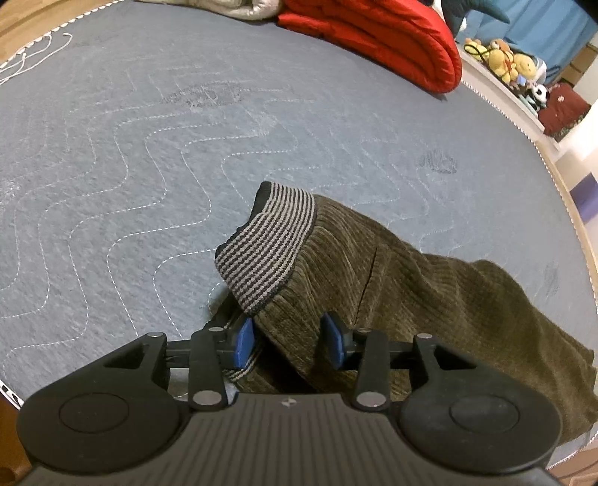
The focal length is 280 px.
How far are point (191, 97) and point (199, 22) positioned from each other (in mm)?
460

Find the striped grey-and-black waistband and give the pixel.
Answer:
(265, 243)

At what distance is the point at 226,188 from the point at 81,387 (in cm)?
27.1

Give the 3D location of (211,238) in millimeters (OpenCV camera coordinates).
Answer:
(-80, -11, 266)

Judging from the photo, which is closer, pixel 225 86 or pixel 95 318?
pixel 95 318

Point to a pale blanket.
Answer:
(239, 7)

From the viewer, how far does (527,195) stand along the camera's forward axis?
0.621m

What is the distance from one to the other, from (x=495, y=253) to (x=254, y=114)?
48.2cm

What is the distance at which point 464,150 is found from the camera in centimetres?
57.4

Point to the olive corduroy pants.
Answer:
(429,299)

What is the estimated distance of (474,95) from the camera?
3.278ft

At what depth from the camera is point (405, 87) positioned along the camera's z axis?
662 mm

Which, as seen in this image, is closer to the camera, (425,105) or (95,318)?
(95,318)

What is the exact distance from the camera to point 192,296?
9.21 inches

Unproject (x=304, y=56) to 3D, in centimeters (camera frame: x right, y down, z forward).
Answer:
(2.8, -47.0, 55.8)

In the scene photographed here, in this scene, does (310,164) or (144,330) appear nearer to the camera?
(144,330)

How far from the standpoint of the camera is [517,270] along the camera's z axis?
1.366ft

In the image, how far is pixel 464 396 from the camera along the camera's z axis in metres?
0.054

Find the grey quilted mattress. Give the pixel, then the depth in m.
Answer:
(149,149), 0.296 m

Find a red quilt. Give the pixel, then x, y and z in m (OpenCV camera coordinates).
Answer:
(392, 40), at (0.295, -0.613, 0.604)

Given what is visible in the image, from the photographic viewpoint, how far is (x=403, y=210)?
0.375 metres

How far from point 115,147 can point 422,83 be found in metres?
0.854
